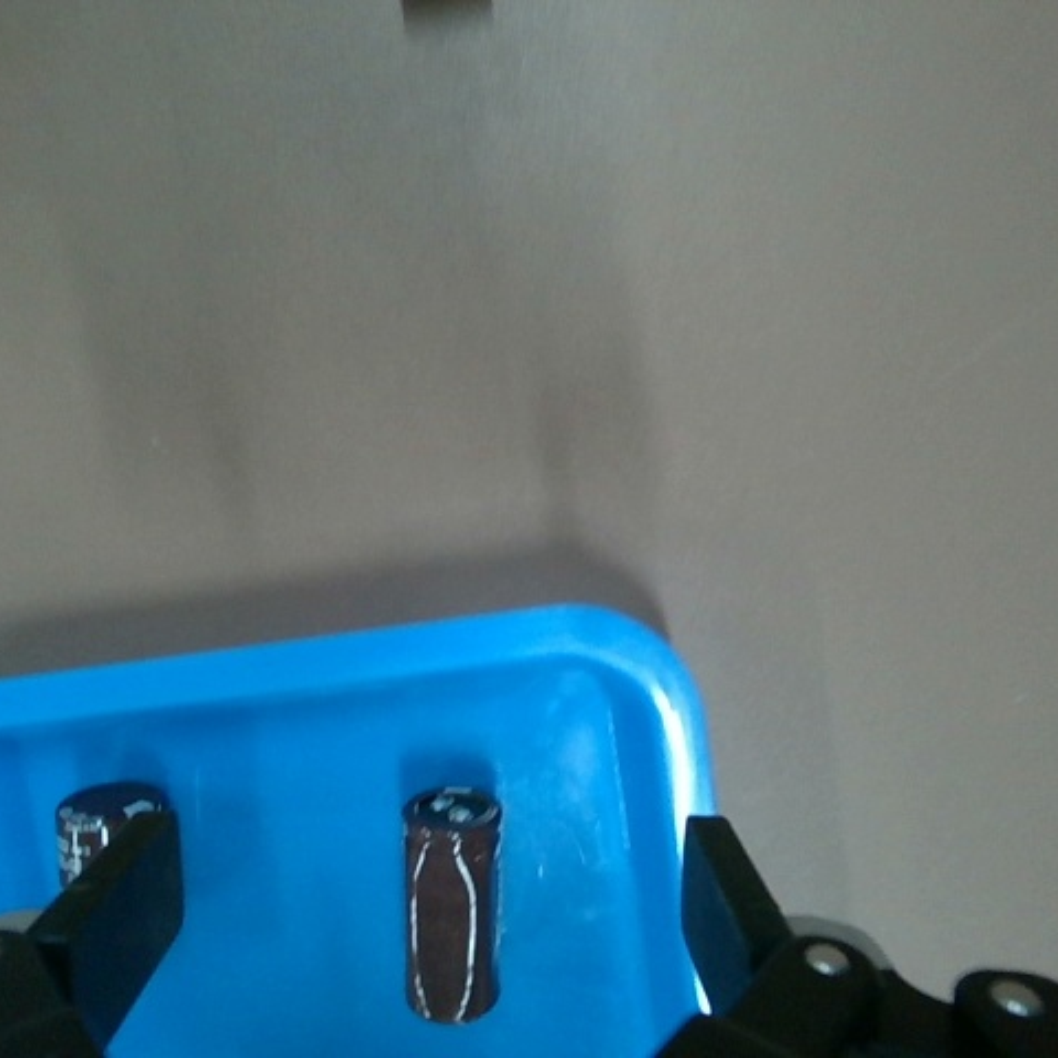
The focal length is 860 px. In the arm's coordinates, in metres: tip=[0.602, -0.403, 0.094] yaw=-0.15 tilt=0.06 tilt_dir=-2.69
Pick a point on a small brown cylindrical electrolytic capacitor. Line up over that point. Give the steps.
Small brown cylindrical electrolytic capacitor: at (450, 825)
Going straight down, the gripper lands at: (467, 700)
Error right in the image ≈ -0.004 m
Error up in the image ≈ -0.029 m
Image right, in the arm's axes = (cos(yaw), sin(yaw)) = (cos(-0.15), sin(-0.15)) = (0.989, -0.149)
Image up, in the arm's axes = (-sin(yaw), cos(yaw)) = (0.149, 0.989)
Move = error right × image right + error up × image up = -0.004 × (0.989, -0.149) + (-0.029) × (0.149, 0.989) = (-0.008, -0.028) m
New position = tip + move = (0.602, -0.403) + (-0.008, -0.028) = (0.594, -0.431) m
Distance to move = √((-0.008)² + (-0.028)²) = 0.029 m
Lined up to begin with (within 0.02 m)? 0.029 ≥ 0.02, so no
